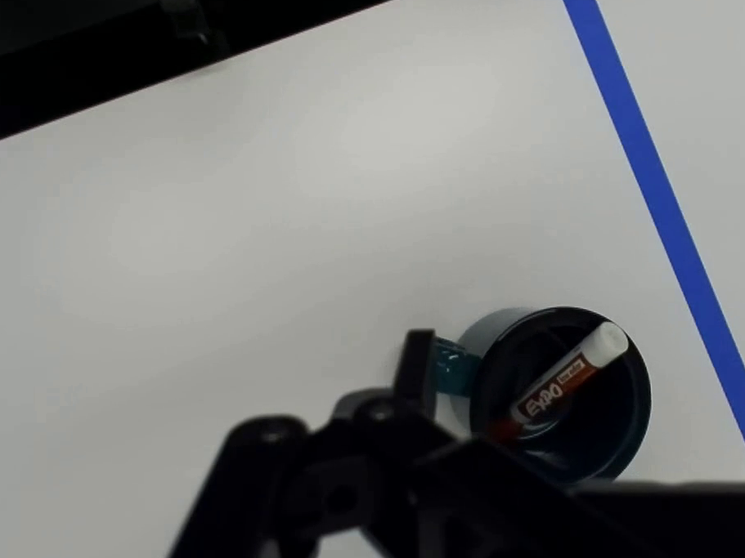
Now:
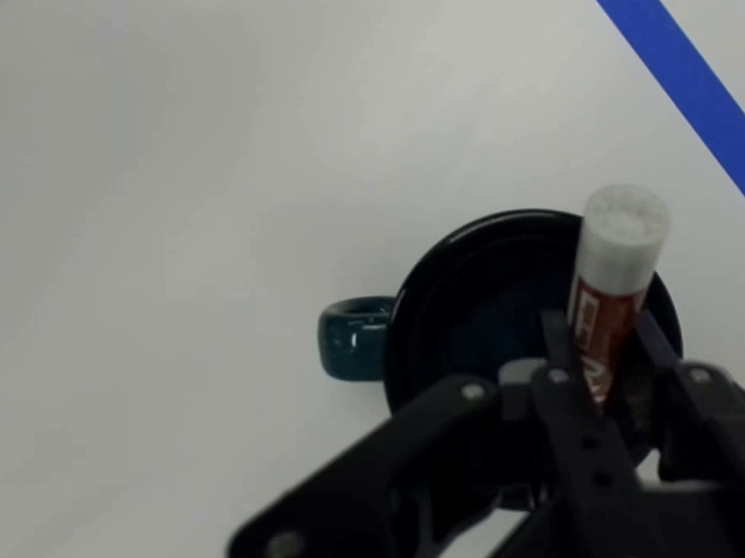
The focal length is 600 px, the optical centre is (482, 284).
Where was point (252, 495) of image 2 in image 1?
hidden
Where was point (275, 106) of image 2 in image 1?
[417, 196]
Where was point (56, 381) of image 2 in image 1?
[182, 359]
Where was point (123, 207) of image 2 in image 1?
[282, 238]
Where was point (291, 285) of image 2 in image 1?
[392, 324]
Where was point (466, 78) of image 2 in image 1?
[549, 213]
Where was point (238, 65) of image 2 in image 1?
[399, 161]
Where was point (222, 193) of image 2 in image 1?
[360, 246]
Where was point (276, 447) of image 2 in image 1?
hidden
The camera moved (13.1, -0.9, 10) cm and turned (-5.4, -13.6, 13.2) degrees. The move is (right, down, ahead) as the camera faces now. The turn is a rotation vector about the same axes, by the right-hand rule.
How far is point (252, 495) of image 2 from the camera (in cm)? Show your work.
Same point in image 1: hidden, so can't triangulate
Depth ≈ 30.3 cm
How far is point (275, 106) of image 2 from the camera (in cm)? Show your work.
Same point in image 1: (417, 196)
Lens distortion: small
Corrected for the turn = (417, 196) rotated by (5.4, 13.6, -13.2) degrees = (534, 139)
Parallax in x = 534 - 275 = 259 px
Pixels from centre = 534 - 482 = 52 px
Depth = (focal length * move right - pixels from centre * move ahead) / parallax = (600 * 13.1 - 52 * 10) / 259 = (7860 - 520) / 259 = 7340 / 259 = 28.3 cm
